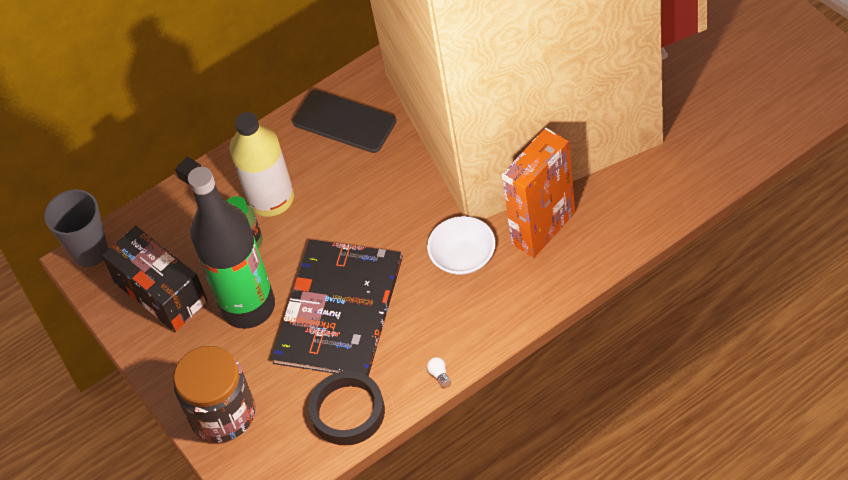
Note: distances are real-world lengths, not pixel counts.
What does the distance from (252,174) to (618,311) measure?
1.064m

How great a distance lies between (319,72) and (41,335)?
0.764 metres

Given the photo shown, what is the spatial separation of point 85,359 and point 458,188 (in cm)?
110.9

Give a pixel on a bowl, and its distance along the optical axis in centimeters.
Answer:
(461, 245), 256.8 centimeters

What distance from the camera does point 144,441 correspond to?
3383 millimetres

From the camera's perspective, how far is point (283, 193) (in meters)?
2.611

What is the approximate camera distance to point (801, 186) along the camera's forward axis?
11.543 ft

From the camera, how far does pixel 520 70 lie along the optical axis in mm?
2370

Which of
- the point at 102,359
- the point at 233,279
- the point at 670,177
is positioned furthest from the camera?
the point at 102,359

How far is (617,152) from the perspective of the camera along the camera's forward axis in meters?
2.599

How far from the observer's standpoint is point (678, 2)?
8.008 ft

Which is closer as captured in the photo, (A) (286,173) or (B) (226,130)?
(A) (286,173)

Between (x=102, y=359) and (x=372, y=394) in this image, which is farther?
(x=102, y=359)

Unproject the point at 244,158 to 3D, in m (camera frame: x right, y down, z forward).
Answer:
(-0.240, -0.109, 2.532)

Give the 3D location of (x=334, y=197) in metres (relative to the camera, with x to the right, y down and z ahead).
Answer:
(-0.125, -0.059, 2.641)

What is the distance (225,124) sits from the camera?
318.7 cm

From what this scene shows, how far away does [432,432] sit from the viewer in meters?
3.325

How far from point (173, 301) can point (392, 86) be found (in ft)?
1.567
